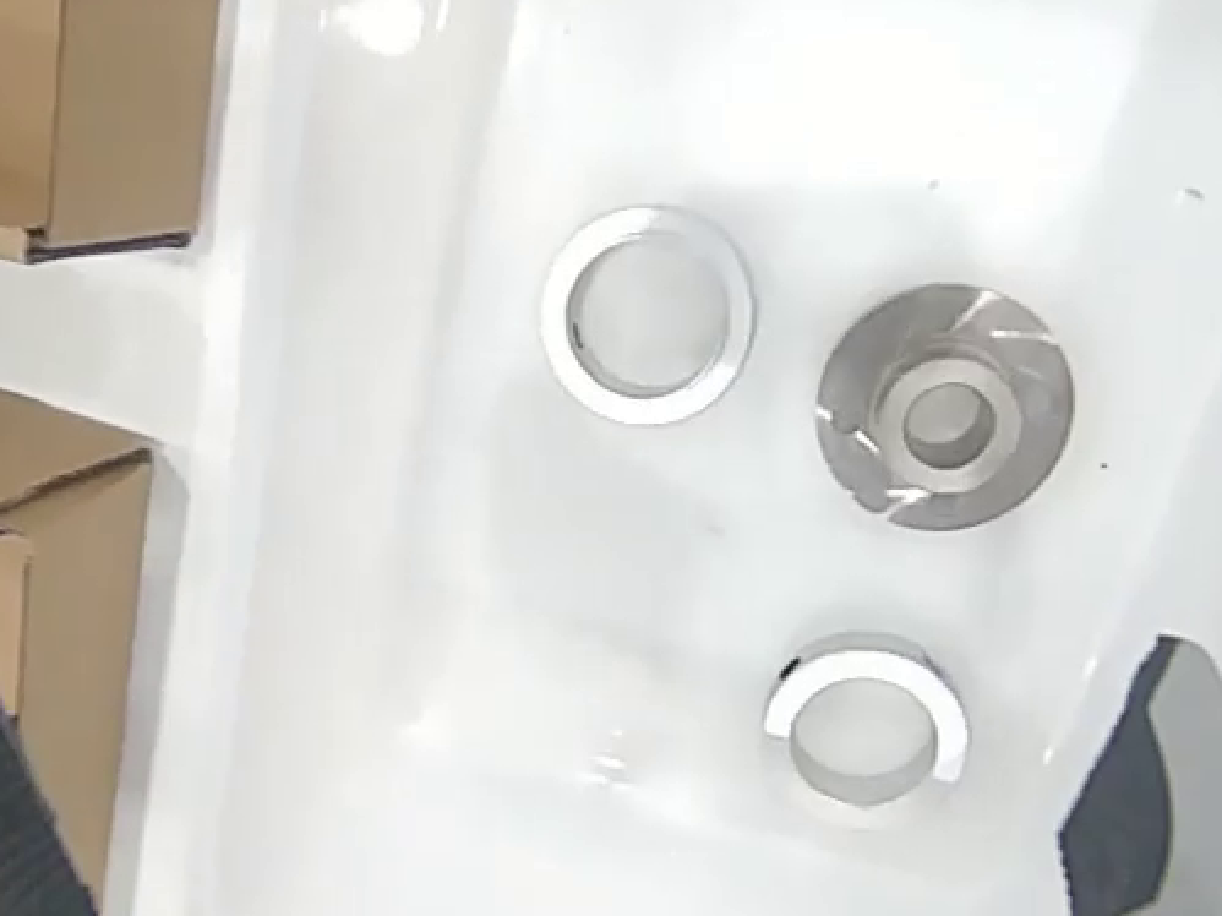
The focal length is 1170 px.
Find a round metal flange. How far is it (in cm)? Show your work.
Pixel: (588, 371)
Edges: (646, 206), (646, 424)
Size in the image = 424 − 206 = 218 px
Real size ≈ 4.9 cm
Depth = focal length × real size / size in the image = 1170 × 4.9 / 218 = 26.3 cm
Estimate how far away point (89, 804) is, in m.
0.35
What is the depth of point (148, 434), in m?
0.32
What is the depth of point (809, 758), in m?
0.30
